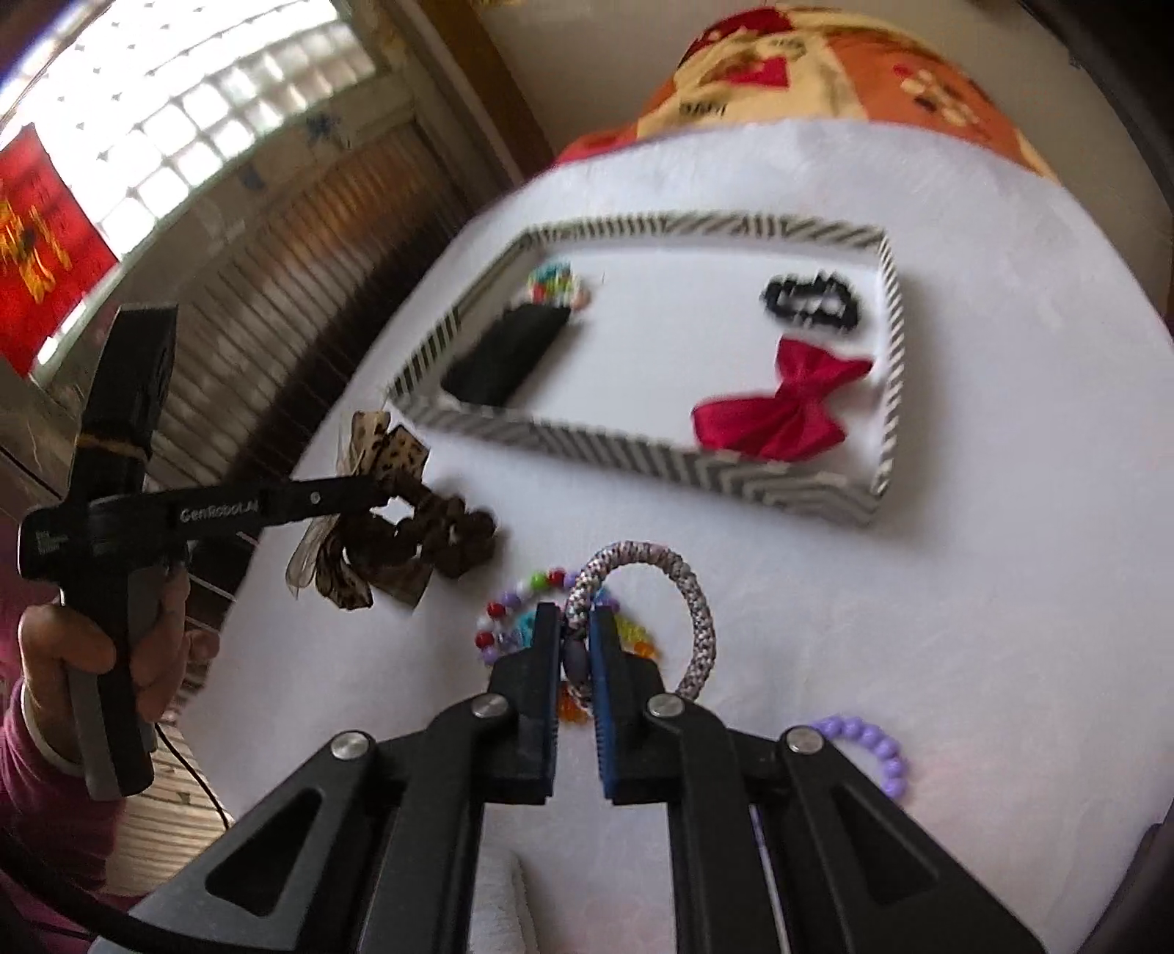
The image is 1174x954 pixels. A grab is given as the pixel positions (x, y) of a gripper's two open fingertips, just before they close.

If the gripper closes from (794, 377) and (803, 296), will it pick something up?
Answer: No

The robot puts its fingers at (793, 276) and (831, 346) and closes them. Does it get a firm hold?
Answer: Yes

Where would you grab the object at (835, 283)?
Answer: [[806, 274], [831, 346]]

